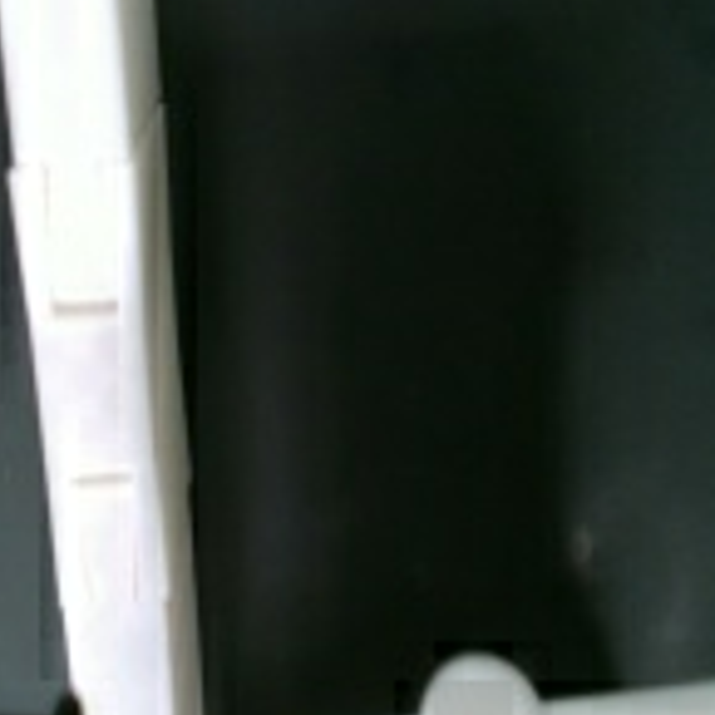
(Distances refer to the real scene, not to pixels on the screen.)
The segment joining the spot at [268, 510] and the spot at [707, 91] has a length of 11 centimeters.
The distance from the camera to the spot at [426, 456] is 19 centimeters.
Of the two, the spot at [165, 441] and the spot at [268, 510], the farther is the spot at [268, 510].
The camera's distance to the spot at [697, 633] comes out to 20 centimeters.
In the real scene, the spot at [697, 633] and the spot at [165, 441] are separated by 14 centimeters, point to point.
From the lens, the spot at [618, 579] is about 20 centimeters away.
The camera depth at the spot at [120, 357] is 15 centimeters.
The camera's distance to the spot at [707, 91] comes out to 17 centimeters.
